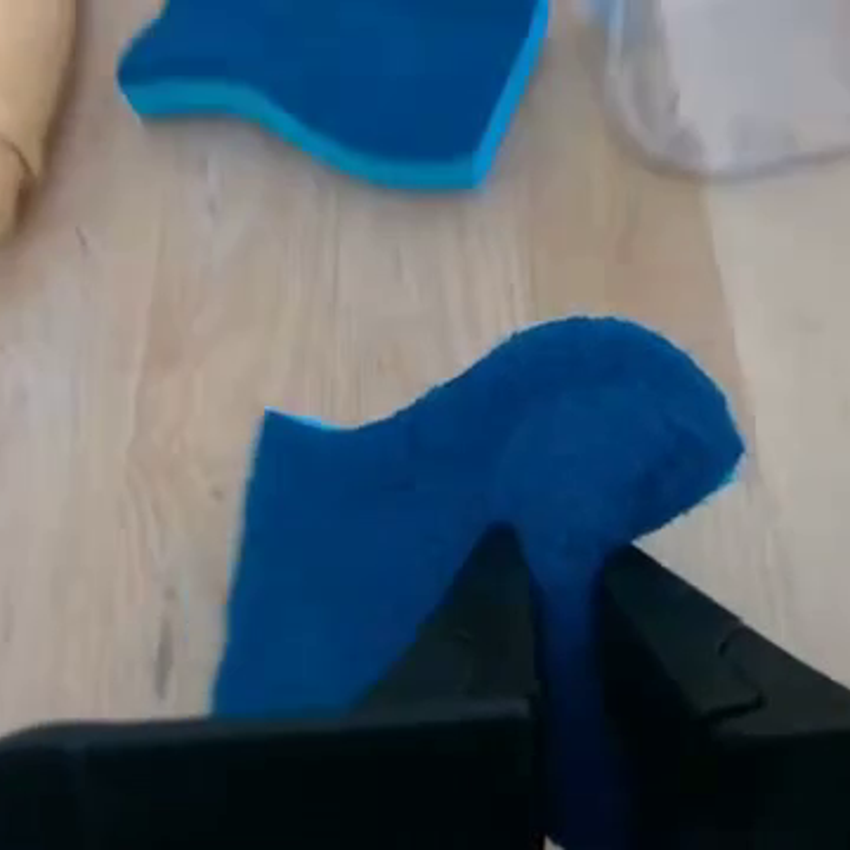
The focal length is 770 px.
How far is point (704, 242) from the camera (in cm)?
20.0
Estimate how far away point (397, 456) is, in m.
0.130
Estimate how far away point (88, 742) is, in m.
0.034
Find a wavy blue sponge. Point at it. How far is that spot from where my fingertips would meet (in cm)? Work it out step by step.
Where the fingertips would meet: at (568, 558), depth ≈ 10.9 cm
Wavy blue sponge: at (383, 81), depth ≈ 21.4 cm
Ahead = object depth − fingertip depth = 21.4 − 10.9 = 10.5 cm
Right of the fingertips ≈ -4.2 cm
Down from the fingertips ≈ -11.6 cm
Total distance = √(ahead² + right² + down²) = √(10.5² + (-4.2)² + (-11.6)²) = 16.2 cm
